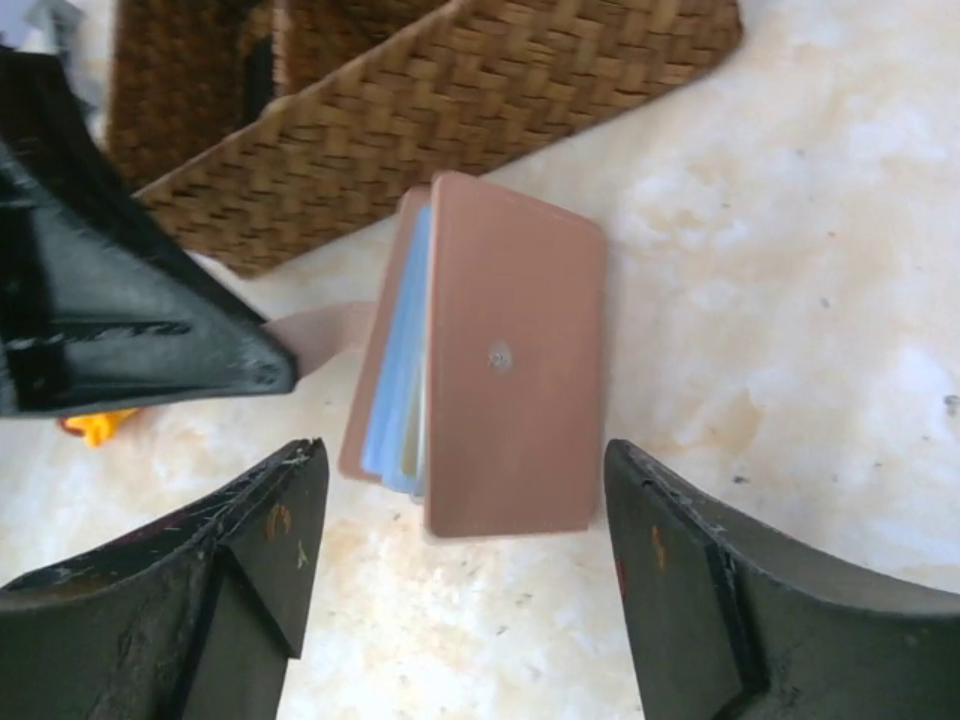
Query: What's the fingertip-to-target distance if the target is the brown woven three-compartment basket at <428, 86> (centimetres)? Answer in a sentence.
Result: From the fingertips, the distance to the brown woven three-compartment basket at <428, 86> comes to 14.2 cm.
